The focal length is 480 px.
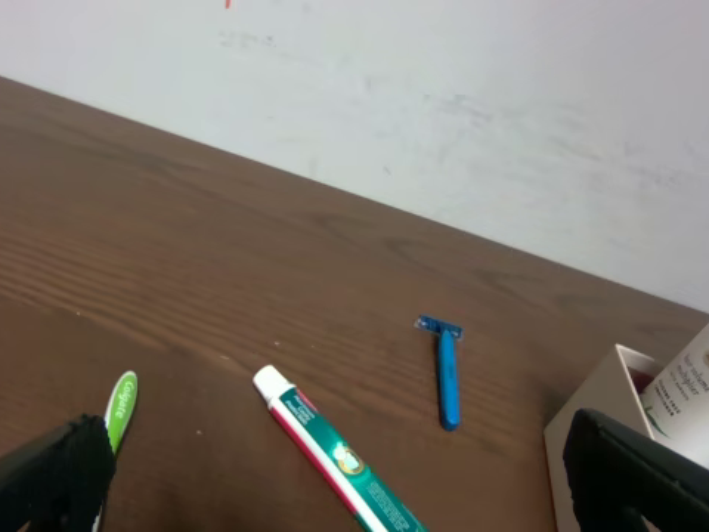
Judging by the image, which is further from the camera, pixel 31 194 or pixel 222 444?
pixel 31 194

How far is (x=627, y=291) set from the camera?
637mm

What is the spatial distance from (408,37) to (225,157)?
10.03 inches

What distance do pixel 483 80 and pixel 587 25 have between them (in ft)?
0.358

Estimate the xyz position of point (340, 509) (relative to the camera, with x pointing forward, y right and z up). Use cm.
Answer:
(25.9, -0.8, -13.2)

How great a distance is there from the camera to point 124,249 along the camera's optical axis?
38.0cm

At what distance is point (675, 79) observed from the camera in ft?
1.695

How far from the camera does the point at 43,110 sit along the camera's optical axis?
0.538 metres

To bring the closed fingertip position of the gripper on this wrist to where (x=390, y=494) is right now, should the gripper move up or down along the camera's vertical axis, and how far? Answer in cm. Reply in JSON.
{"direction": "down", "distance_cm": 8.9}

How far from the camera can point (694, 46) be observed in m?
0.501

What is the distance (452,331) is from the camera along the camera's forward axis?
413mm

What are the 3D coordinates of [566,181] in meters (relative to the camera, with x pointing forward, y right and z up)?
(0.583, 0.251, 0.101)

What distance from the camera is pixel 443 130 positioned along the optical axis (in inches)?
22.25

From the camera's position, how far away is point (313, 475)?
0.888 ft

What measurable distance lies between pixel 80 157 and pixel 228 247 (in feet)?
0.653

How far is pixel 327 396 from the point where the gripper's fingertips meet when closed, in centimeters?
23.4

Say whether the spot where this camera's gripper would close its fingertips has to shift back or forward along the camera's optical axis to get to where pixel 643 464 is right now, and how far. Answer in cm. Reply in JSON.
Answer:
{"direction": "back", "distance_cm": 2.6}

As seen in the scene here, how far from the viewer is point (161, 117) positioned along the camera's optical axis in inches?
23.09

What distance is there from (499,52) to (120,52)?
0.432 metres

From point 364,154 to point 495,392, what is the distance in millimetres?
328

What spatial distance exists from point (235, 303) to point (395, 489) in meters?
0.178

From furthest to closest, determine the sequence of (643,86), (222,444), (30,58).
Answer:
(30,58), (643,86), (222,444)

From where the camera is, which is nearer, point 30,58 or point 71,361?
point 71,361

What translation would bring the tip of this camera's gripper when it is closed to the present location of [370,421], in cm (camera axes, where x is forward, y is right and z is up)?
(22.2, 1.6, -6.9)

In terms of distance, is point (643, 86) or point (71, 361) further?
point (643, 86)

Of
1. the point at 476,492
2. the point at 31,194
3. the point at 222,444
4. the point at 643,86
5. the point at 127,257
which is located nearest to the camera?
the point at 222,444

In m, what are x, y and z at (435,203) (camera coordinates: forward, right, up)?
(0.613, 0.101, 0.079)
